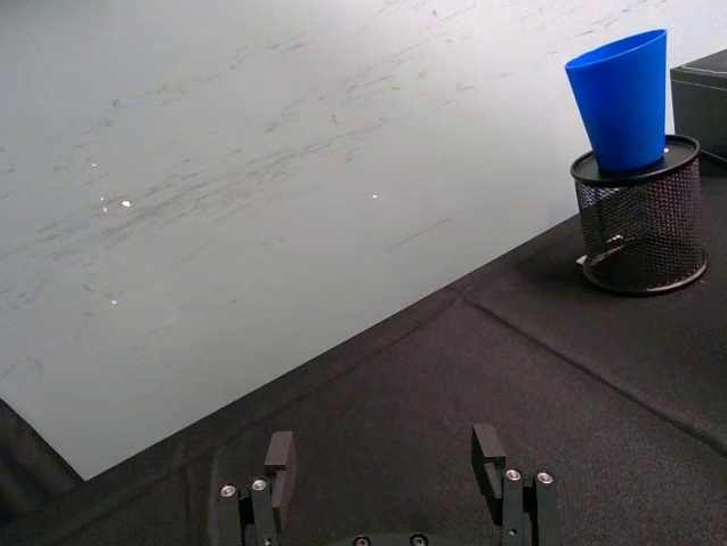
- The spot at pixel (31,75) closer than the spot at pixel (656,513)?
= no
- I need to know if the spot at pixel (426,382) is closer than 27 cm to the camera.
= no
- How far apart, point to point, are the spot at pixel (656,513) and the spot at pixel (493,447) in cm? Leave out the unit.
= 11.7
- How far does the camera sit from the spot at pixel (26,207) in cm? Leave out the unit.
= 56.3
- In this picture, how far from the camera is the spot at pixel (21,135) in cm? Leave out the unit.
= 53.8
